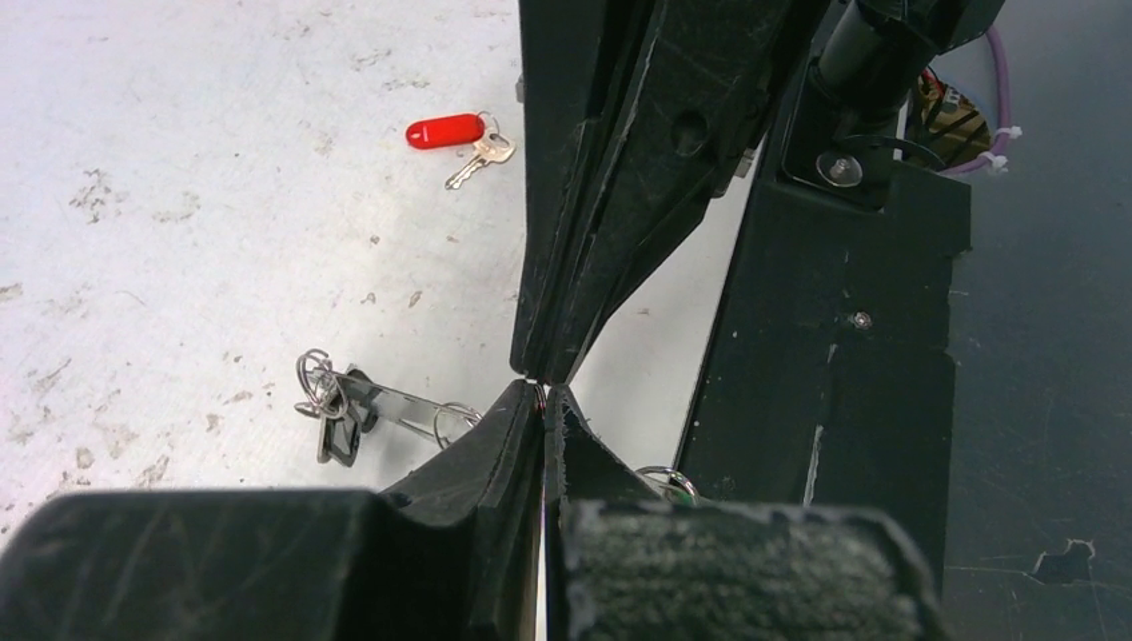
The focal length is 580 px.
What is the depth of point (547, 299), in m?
0.143
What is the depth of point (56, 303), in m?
0.293
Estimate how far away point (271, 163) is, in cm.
34.2
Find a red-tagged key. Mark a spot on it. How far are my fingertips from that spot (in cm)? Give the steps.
Where the fingertips would meet: at (543, 393), depth ≈ 14.9 cm
Red-tagged key: at (454, 130), depth ≈ 35.8 cm
Forward = object depth - fingertip depth = 35.8 - 14.9 = 20.9 cm
Right of the fingertips ≈ -6.2 cm
Down from the fingertips ≈ -14.0 cm
Total distance = √(forward² + right² + down²) = √(20.9² + (-6.2)² + (-14.0)²) = 25.9 cm
